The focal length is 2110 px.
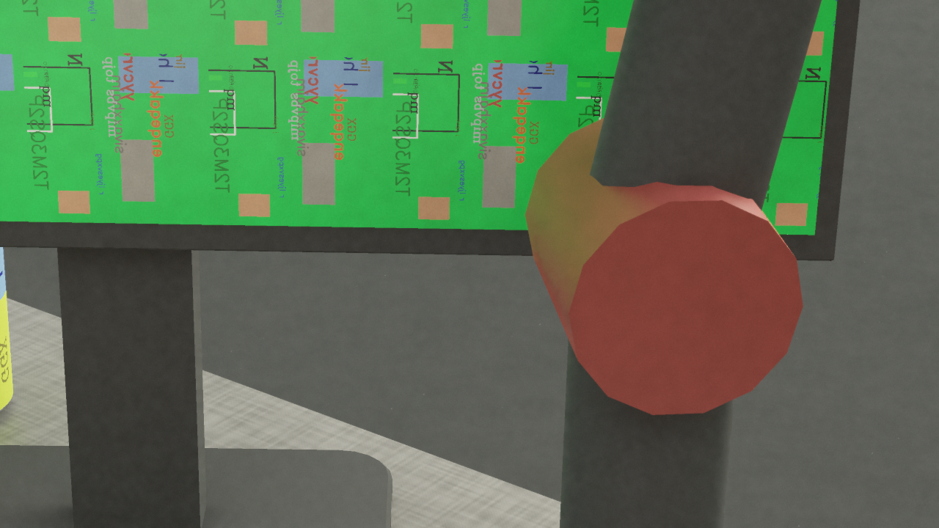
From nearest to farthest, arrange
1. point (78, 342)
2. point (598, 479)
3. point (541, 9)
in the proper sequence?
point (598, 479)
point (541, 9)
point (78, 342)

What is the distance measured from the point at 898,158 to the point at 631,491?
253.3cm

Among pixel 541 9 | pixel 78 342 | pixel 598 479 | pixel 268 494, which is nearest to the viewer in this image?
pixel 598 479

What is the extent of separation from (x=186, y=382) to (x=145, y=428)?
29mm

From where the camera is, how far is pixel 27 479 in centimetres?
95.9

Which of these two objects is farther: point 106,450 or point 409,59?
point 106,450

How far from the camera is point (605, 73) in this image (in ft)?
2.71

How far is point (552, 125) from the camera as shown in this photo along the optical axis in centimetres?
83.5

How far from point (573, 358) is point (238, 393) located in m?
0.36

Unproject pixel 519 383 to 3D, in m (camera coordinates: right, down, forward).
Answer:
(0.059, 0.140, 2.466)

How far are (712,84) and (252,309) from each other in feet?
6.54

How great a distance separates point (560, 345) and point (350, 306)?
28.0cm

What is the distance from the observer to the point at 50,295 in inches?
104.85

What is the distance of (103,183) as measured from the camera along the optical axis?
33.17 inches

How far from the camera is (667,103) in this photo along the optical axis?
2.241 ft

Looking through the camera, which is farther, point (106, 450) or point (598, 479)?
point (106, 450)

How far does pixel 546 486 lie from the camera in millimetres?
2245

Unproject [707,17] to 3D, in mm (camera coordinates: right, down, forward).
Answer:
(76, -78, 670)

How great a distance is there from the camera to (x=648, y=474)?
0.73 m

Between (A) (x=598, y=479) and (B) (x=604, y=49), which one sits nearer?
(A) (x=598, y=479)

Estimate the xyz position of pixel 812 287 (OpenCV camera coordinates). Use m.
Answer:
(0.446, 0.030, 2.741)

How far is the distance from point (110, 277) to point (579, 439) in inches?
9.23

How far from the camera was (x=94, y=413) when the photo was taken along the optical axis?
0.90 metres
